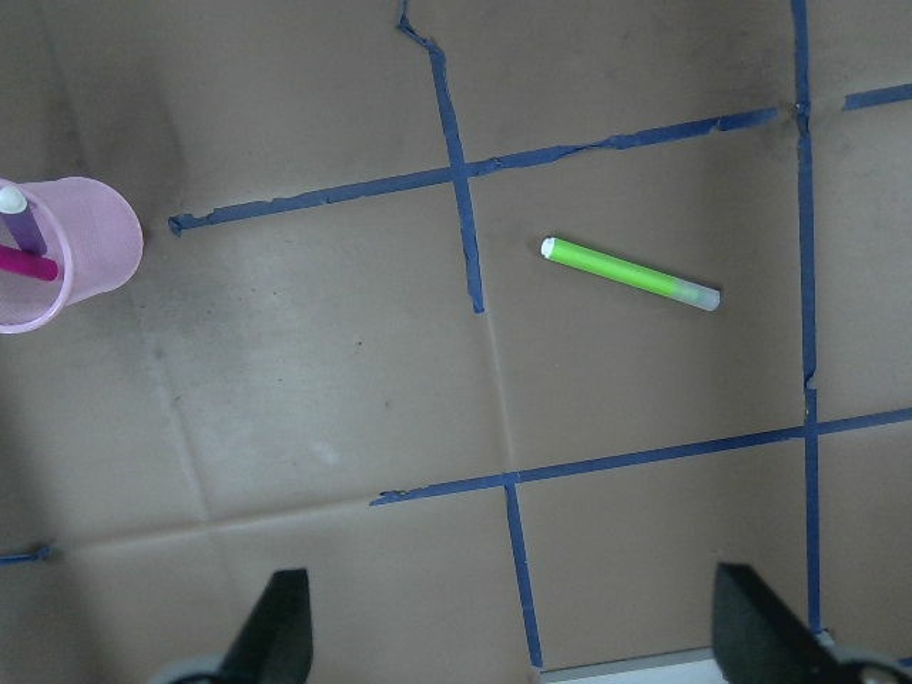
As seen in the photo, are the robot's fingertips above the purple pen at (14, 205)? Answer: no
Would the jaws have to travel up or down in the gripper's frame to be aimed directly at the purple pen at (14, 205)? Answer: up
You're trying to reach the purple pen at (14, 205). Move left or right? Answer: left
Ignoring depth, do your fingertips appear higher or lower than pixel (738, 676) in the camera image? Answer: higher
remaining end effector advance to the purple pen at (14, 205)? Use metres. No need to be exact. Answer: 0.20 m
